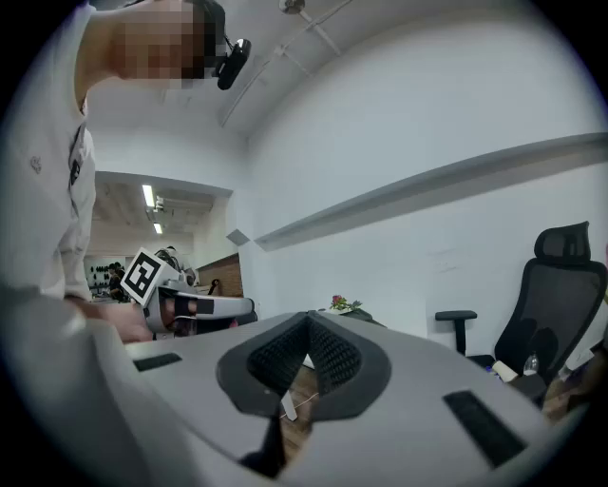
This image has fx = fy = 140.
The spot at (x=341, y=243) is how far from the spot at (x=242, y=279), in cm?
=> 125cm
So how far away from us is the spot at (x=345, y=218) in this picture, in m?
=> 0.99m
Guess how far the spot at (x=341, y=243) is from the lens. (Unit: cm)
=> 101cm
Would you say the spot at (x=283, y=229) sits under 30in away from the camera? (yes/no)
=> No
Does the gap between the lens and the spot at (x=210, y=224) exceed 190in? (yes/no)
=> No
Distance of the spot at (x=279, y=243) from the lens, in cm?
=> 145cm
